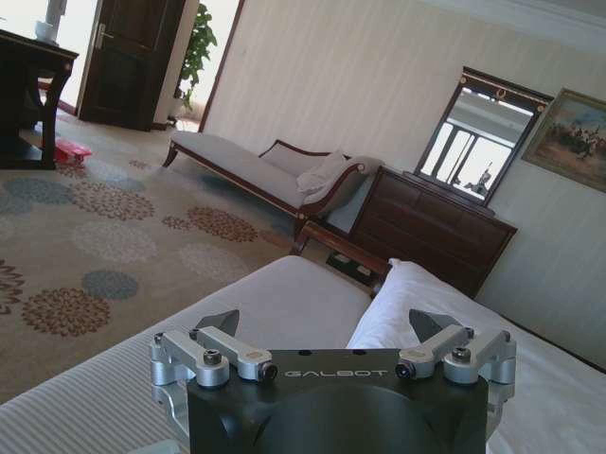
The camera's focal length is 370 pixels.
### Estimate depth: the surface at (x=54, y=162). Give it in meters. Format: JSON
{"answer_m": 2.55}

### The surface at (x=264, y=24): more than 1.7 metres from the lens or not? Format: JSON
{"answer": true}

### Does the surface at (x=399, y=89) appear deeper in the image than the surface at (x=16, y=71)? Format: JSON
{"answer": true}

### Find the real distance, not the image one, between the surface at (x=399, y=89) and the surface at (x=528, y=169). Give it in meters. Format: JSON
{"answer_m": 1.31}

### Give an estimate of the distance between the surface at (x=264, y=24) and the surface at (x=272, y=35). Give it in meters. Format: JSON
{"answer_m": 0.15}

